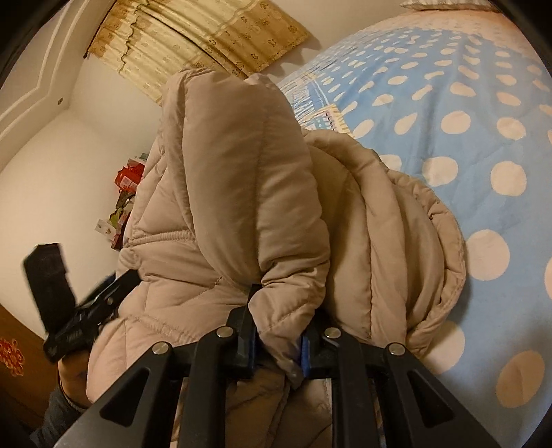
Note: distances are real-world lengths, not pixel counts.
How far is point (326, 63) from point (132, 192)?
6.942 feet

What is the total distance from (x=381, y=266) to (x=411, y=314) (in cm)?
2.9

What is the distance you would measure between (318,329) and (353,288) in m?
0.02

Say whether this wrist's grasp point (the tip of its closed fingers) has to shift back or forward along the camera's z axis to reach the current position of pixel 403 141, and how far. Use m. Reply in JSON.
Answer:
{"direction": "forward", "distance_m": 0.024}

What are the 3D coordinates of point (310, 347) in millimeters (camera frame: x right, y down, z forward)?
(12, 41, 72)

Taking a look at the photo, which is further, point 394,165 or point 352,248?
point 394,165

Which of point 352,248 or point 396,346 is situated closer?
point 396,346

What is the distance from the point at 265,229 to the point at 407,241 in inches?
2.49

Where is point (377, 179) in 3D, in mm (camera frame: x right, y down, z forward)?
(46, -28, 90)

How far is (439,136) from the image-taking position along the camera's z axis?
0.12m

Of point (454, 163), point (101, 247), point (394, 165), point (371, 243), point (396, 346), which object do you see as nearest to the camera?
point (396, 346)

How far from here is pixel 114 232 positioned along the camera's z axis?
1.56 meters

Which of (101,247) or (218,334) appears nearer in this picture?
(218,334)

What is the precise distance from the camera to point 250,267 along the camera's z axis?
0.297ft

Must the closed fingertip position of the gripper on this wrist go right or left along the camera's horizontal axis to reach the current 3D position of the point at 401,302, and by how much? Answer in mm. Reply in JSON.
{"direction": "right", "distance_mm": 49}

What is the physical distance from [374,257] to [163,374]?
9.1 cm

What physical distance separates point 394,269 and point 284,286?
4.6 cm

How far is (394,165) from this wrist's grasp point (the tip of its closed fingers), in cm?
13.6

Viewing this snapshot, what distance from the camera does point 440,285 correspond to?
78mm

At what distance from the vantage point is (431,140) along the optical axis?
0.429 feet

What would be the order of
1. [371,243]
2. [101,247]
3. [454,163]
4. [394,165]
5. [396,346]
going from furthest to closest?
[101,247] > [394,165] > [454,163] > [371,243] > [396,346]

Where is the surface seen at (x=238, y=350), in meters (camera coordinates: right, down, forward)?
(-0.015, 0.042, 0.070)

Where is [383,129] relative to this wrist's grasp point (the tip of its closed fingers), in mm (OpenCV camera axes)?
(106, -149, 51)

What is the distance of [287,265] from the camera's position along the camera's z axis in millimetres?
85

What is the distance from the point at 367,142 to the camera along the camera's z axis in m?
0.19

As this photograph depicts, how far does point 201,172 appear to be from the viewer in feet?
0.25

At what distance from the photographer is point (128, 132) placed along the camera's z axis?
1.82m
